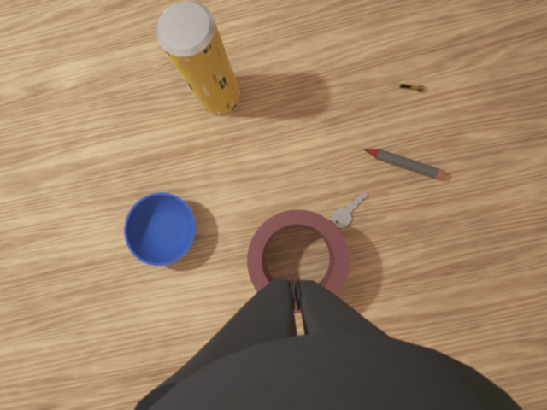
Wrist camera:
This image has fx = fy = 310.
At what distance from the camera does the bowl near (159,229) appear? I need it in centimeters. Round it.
Roughly 38 centimetres
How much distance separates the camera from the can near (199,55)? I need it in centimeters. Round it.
Roughly 27 centimetres
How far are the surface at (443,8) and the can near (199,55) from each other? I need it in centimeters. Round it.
Roughly 33 centimetres
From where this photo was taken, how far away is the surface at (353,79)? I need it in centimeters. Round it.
Roughly 39 centimetres
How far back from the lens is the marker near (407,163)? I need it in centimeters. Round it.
Roughly 36 centimetres
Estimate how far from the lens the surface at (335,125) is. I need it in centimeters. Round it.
Roughly 39 centimetres
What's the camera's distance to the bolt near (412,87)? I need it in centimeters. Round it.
Roughly 38 centimetres
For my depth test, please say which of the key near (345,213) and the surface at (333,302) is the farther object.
The key near (345,213)
